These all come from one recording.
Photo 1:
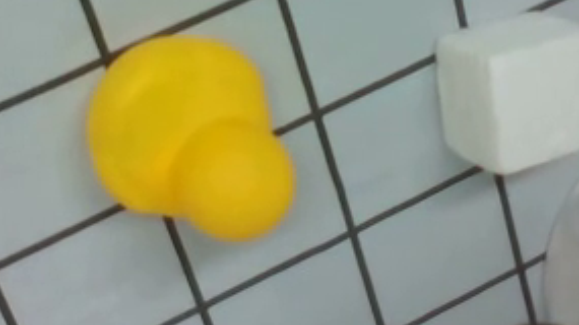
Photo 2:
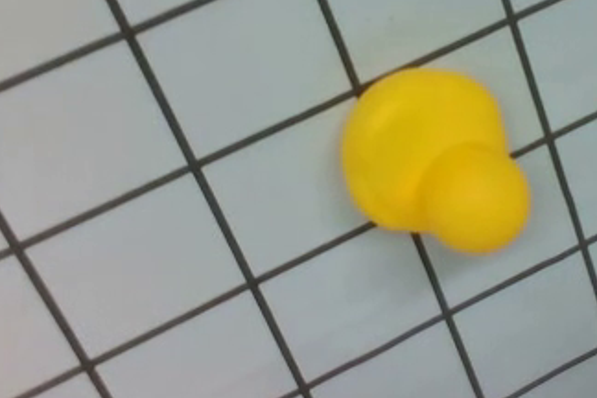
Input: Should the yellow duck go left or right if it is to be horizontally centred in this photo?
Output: left
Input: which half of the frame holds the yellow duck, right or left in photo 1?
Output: left
